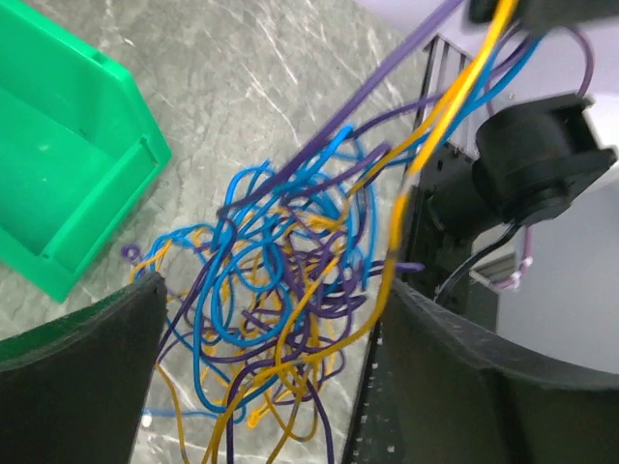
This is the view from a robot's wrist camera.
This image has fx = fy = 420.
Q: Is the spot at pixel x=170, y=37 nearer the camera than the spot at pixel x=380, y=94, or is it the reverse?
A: Should be the spot at pixel x=170, y=37.
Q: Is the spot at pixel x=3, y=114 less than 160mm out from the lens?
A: No.
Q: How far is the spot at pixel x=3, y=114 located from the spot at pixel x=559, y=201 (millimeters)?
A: ~394mm
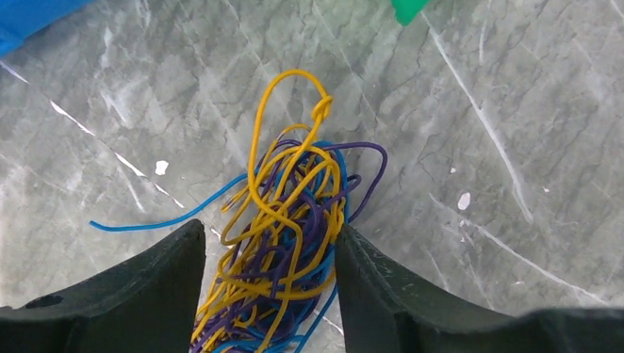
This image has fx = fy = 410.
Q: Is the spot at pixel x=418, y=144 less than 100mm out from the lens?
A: No.
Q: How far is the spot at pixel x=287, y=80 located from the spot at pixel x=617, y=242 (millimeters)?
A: ~171mm
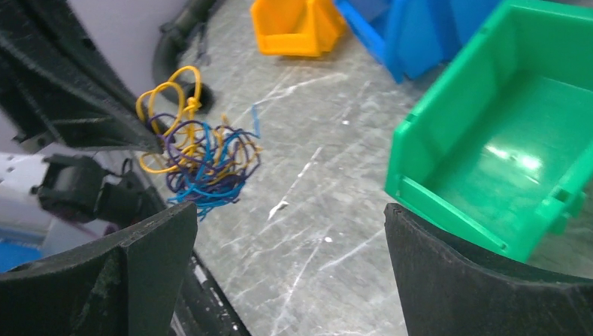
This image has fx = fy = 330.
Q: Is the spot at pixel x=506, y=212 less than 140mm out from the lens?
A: No.
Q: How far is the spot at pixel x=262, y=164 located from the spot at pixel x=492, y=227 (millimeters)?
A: ~282mm
